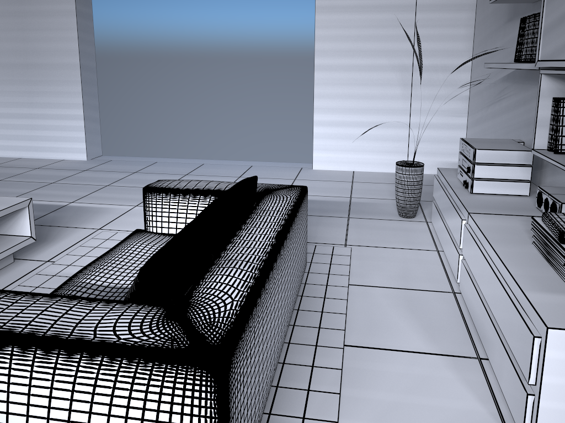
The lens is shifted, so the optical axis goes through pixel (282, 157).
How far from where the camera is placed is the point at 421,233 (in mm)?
3527

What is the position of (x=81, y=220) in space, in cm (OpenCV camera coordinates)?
(-156, 49, 379)

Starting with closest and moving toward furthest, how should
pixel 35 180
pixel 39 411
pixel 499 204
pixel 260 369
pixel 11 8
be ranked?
pixel 39 411
pixel 260 369
pixel 499 204
pixel 35 180
pixel 11 8

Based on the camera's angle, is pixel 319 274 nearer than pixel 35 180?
Yes

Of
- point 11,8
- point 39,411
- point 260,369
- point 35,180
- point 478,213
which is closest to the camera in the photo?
point 39,411

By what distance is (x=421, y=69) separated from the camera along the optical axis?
12.2ft

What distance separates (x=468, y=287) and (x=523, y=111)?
1.62 m

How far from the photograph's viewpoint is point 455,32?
5104mm

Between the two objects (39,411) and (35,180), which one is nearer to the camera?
(39,411)

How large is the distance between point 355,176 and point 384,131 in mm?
611

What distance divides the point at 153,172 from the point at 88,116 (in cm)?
136

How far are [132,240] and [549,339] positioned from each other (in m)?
1.88

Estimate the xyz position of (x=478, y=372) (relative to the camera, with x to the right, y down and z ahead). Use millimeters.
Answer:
(785, 862, 1946)

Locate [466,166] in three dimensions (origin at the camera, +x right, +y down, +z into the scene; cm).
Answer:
(114, 5, 302)

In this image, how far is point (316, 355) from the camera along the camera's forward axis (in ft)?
6.72

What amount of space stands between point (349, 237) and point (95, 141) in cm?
411

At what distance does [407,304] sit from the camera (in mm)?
2495

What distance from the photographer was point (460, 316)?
93.4 inches

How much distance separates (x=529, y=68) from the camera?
2.48 metres

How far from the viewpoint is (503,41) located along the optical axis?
13.1 ft

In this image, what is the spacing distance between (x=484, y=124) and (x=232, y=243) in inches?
135

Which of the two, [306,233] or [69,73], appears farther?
[69,73]

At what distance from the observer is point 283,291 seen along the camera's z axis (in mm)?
1934
